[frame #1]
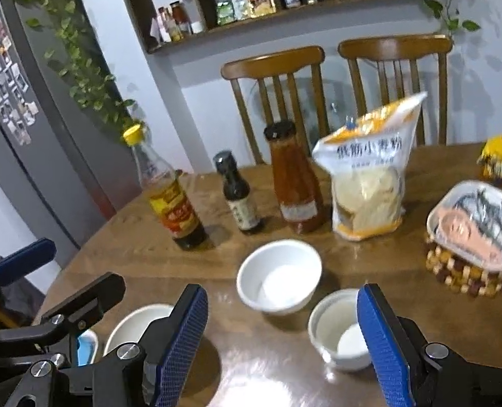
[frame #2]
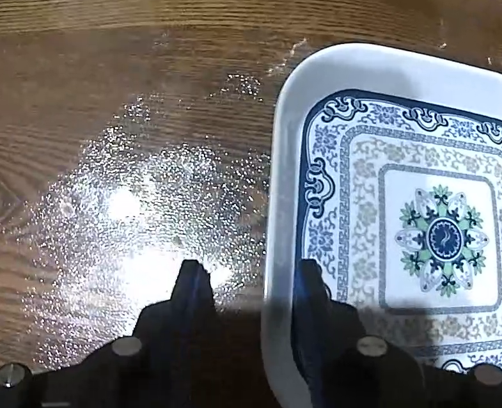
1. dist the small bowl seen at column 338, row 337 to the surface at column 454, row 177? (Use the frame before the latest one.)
39 cm
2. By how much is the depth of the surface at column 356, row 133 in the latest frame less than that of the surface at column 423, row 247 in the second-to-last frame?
28 cm
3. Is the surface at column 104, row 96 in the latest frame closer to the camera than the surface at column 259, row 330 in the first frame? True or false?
true
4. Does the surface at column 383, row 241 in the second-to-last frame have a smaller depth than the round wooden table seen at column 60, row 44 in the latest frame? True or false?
false
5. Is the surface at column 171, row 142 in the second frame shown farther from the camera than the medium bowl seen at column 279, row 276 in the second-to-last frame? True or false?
false
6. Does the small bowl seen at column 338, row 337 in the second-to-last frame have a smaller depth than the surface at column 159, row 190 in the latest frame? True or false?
false
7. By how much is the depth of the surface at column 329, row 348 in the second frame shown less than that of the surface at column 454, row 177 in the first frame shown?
43 cm
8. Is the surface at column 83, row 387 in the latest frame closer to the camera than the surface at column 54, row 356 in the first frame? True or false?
true
